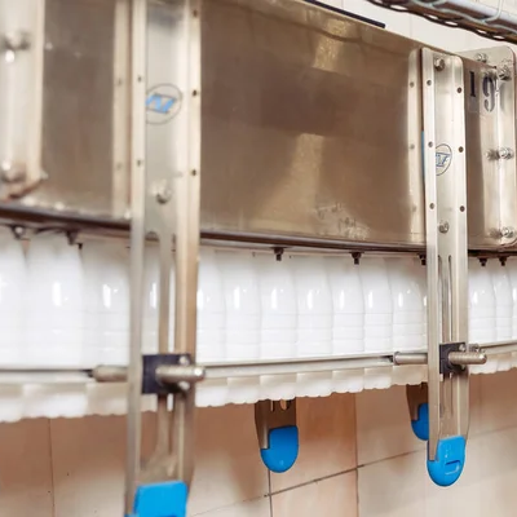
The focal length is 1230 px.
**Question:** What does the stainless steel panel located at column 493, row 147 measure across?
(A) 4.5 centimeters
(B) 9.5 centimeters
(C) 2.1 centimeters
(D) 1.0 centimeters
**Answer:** (B)

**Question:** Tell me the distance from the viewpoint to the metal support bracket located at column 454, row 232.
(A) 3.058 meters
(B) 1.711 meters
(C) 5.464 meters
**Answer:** (B)

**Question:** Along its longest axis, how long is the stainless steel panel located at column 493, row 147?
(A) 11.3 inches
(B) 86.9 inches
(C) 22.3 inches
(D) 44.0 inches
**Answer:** (A)

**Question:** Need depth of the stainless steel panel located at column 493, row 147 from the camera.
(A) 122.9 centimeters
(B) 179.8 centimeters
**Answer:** (B)

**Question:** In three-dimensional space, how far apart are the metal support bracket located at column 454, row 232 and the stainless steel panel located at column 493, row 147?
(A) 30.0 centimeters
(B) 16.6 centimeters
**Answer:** (B)

